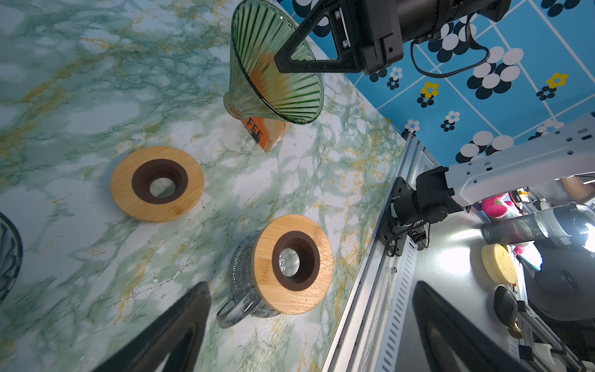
**Question:** Gripper needs to go left or right to reach the orange box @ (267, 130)?
**Answer:** left

**Question:** How much more must the gripper move forward for its fingers to be level with the orange box, in cm? Roughly is fine. Digits only.
**Answer:** 30

